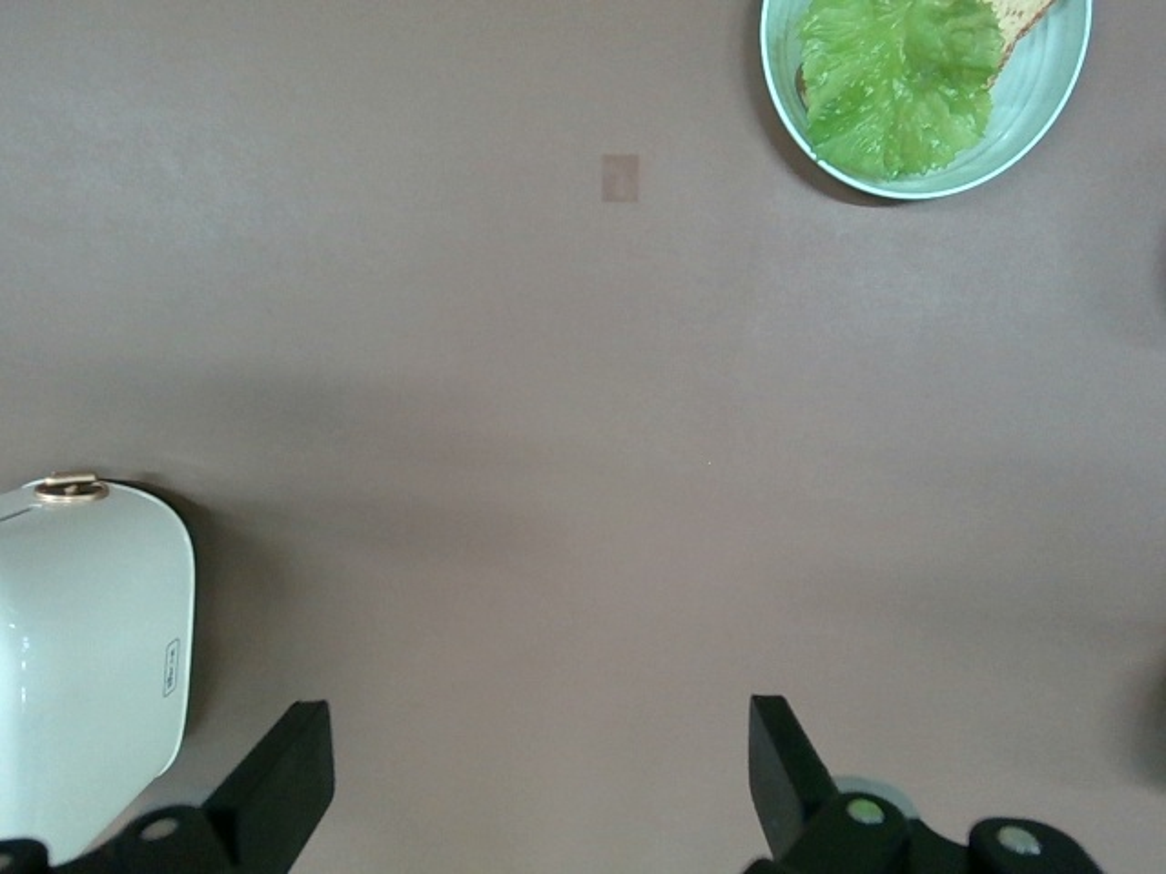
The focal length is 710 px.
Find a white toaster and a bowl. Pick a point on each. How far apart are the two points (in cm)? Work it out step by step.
White toaster: pixel (95, 554), depth ≈ 41.4 cm
Bowl: pixel (1039, 77), depth ≈ 43.1 cm
Difference in the image plane ≈ 64.0 cm
Depth difference = 43.1 - 41.4 = 1.7 cm
Straight-line distance = √(difference in the image plane² + depth difference²) = √(64.0² + 1.7²) = 64.0 cm
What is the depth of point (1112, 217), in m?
0.463
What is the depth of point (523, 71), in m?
0.450
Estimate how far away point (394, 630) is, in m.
0.524
